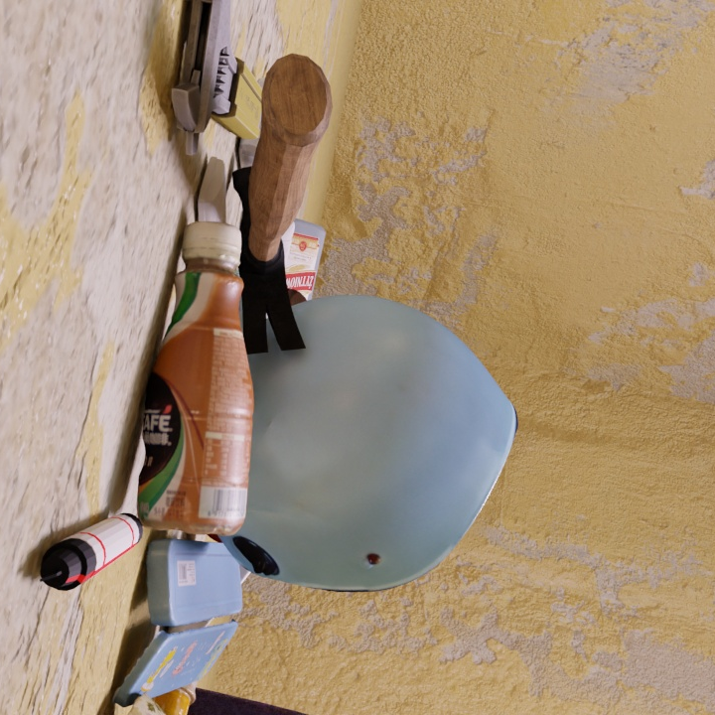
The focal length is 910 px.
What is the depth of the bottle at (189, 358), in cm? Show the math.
Edges: (209, 222), (191, 532)
True span across the view ≈ 16.9 cm
Apparent span = √((209 - 191)² + (532 - 222)²) = 311 px
Distance from the camera = focal length · true span / apparent span = 910 · 16.9 / 311 = 49.5 cm
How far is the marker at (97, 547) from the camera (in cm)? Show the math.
Edges: (40, 579), (142, 525)
True span across the view ≈ 5.0 cm
Apparent span = √((142 - 40)² + (579 - 525)²) = 115 px
Distance from the camera = focal length · true span / apparent span = 910 · 5.0 / 115 = 39.6 cm
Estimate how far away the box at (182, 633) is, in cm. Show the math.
Edges: (169, 539), (132, 704)
True span across the view ≈ 13.3 cm
Apparent span = √((169 - 132)² + (704 - 539)²) = 169 px
Distance from the camera = focal length · true span / apparent span = 910 · 13.3 / 169 = 71.6 cm
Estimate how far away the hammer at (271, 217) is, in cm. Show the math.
Edges: (292, 54), (258, 354)
True span across the view ≈ 16.5 cm
Apparent span = √((292 - 258)² + (354 - 54)²) = 302 px
Distance from the camera = focal length · true span / apparent span = 910 · 16.5 / 302 = 49.7 cm
